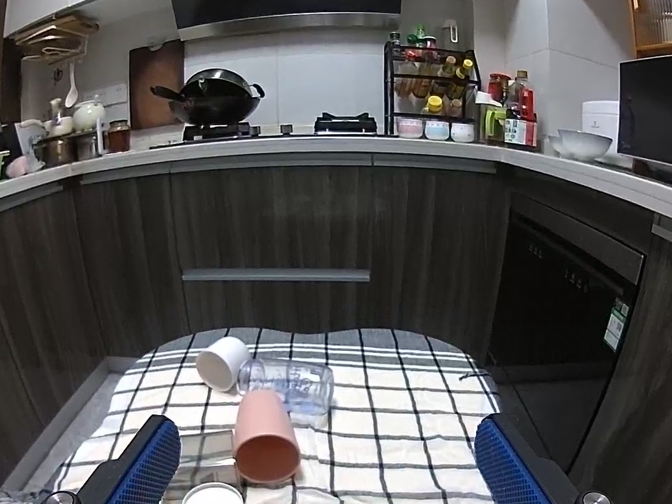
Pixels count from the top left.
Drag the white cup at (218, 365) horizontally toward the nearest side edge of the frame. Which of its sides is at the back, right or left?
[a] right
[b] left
[a] right

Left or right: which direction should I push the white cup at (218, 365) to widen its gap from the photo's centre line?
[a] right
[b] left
[b] left

